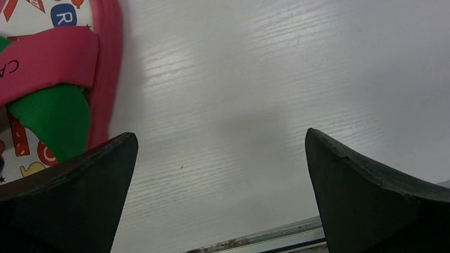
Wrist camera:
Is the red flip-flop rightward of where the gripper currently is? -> no
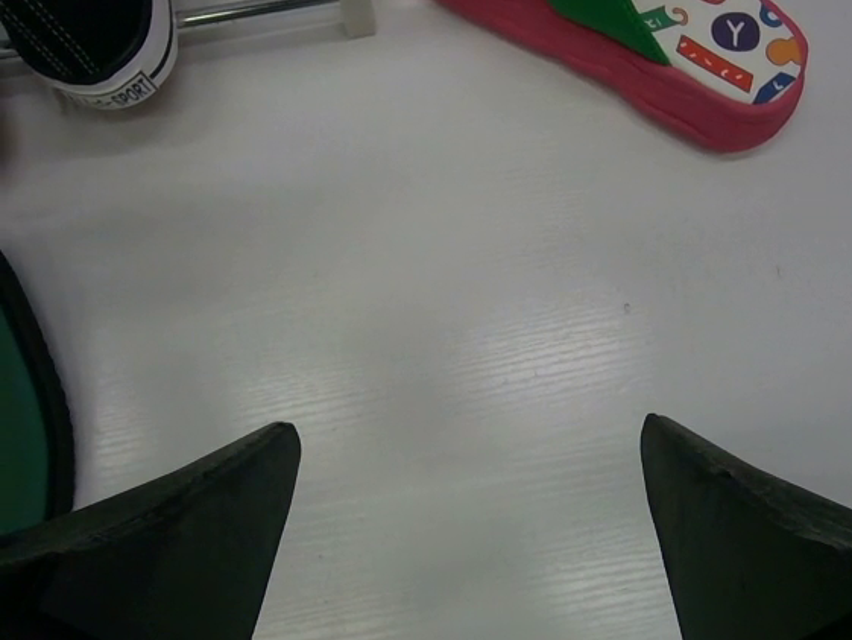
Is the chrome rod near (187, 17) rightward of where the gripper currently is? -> no
